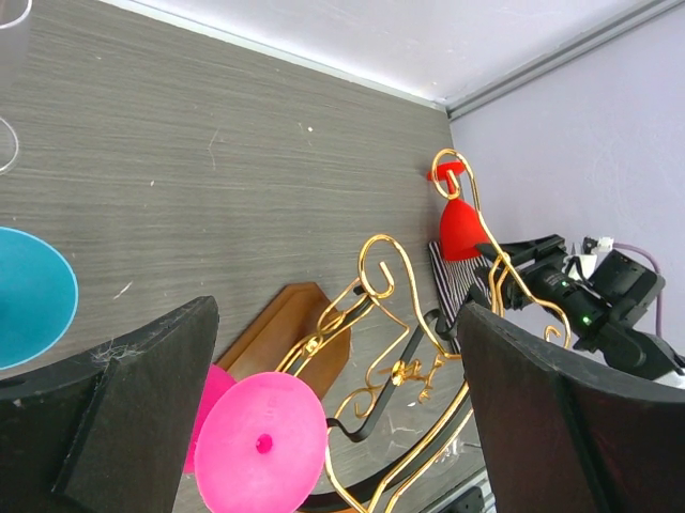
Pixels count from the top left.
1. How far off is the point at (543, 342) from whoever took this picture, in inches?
The point at (543, 342) sits about 4.0 inches away.
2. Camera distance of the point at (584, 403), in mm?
It's roughly 72 millimetres from the lens.
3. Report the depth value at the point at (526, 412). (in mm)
95 millimetres or so.
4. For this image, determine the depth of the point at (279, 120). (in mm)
Approximately 601 millimetres.
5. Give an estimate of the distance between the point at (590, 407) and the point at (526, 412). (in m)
Just about 0.026 metres.
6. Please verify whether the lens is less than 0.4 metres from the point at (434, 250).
no
